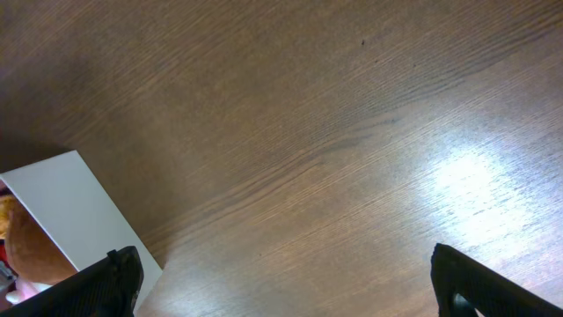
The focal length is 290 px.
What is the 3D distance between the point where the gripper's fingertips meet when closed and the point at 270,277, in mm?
308

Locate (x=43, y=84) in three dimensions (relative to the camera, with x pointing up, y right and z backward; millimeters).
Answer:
(83, -269, -323)

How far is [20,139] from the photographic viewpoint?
13.43 inches

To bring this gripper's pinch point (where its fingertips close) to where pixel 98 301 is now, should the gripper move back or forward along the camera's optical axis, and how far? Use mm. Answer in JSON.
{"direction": "back", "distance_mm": 20}

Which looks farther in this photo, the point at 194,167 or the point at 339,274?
the point at 339,274

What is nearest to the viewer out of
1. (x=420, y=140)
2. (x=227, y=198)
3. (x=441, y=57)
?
(x=441, y=57)

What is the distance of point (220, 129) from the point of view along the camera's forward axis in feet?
1.072

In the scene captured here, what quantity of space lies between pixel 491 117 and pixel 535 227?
0.502 feet

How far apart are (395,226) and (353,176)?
0.280ft

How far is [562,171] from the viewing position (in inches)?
12.68

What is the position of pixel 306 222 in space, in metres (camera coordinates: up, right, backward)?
(-0.080, 0.034, -0.353)

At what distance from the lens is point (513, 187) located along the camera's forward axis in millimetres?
329

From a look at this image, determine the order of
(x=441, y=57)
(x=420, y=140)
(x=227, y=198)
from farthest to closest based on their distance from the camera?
(x=227, y=198)
(x=420, y=140)
(x=441, y=57)

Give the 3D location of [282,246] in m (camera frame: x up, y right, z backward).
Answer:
(-0.113, 0.005, -0.363)

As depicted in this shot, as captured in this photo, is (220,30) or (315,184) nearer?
(220,30)

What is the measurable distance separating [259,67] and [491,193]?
1.000ft

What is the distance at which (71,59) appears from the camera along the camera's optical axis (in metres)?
0.314

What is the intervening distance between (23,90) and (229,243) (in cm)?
30.0

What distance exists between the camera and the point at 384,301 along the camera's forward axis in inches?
14.92

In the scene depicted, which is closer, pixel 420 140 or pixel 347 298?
pixel 420 140

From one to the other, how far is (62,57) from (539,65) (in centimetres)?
51.2

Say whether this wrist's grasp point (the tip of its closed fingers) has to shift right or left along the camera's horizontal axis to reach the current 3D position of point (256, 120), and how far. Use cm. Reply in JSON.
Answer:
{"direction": "left", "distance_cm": 2.5}

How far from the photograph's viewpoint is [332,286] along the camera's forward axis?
1.232ft

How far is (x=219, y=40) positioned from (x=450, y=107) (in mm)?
260

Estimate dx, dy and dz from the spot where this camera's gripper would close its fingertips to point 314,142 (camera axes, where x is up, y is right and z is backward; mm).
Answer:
(52, 41, -231)

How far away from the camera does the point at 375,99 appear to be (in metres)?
0.311

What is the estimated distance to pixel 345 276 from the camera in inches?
14.59
